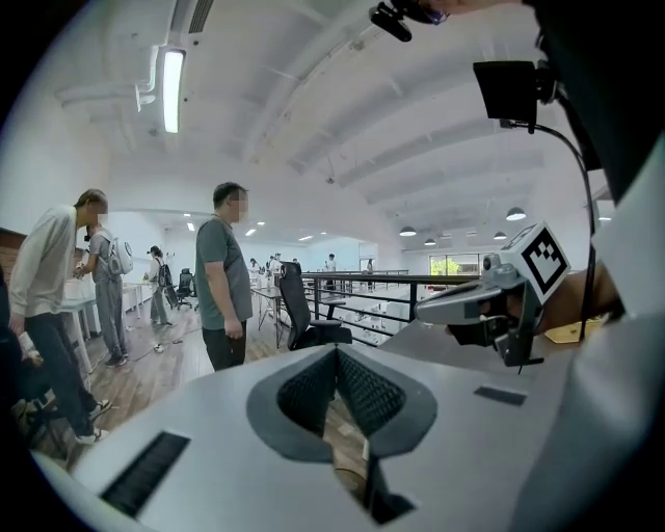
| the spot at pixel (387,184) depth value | 427.5 cm |
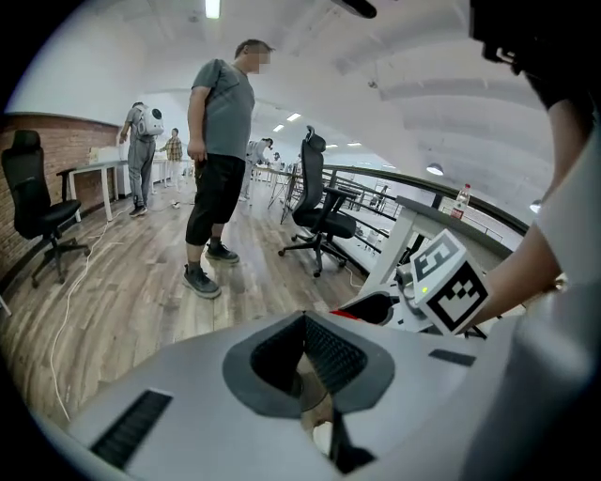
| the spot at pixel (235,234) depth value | 149.9 cm |
